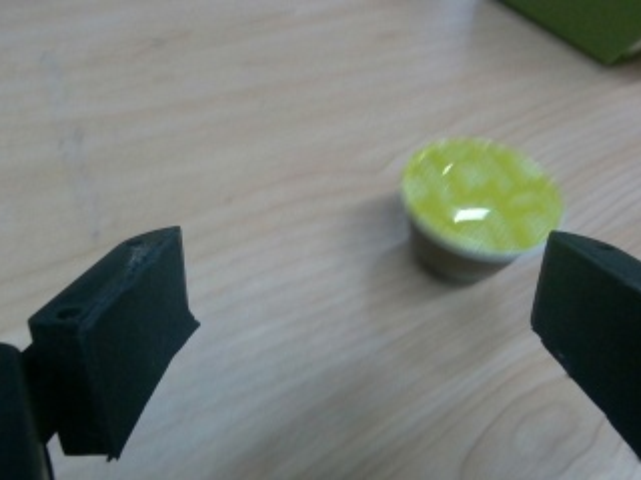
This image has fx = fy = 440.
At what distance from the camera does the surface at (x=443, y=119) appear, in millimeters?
About 225 mm

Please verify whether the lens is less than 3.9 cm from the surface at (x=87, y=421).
No

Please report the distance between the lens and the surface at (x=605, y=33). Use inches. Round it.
About 10 in

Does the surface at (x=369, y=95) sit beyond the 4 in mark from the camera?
Yes

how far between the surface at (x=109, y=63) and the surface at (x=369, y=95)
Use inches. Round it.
About 6 in

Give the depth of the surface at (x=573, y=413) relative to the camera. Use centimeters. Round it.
About 14 cm

